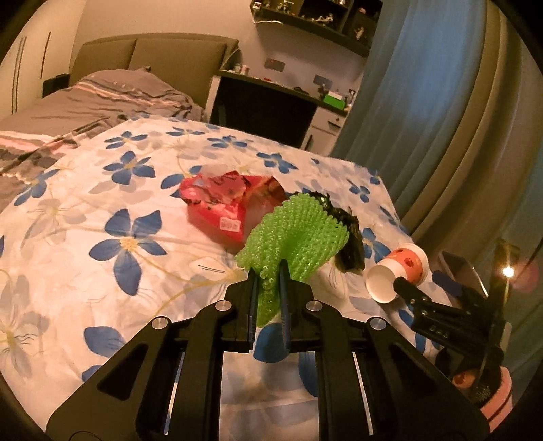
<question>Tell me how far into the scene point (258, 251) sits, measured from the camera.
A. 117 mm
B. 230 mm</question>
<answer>A.</answer>
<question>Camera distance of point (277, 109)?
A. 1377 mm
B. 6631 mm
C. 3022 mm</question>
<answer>A.</answer>
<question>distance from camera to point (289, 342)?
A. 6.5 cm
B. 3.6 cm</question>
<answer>A.</answer>
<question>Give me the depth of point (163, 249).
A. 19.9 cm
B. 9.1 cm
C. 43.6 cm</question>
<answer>A.</answer>
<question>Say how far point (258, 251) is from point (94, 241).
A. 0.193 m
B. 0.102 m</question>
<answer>A.</answer>
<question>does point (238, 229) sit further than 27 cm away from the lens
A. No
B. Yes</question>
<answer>A.</answer>
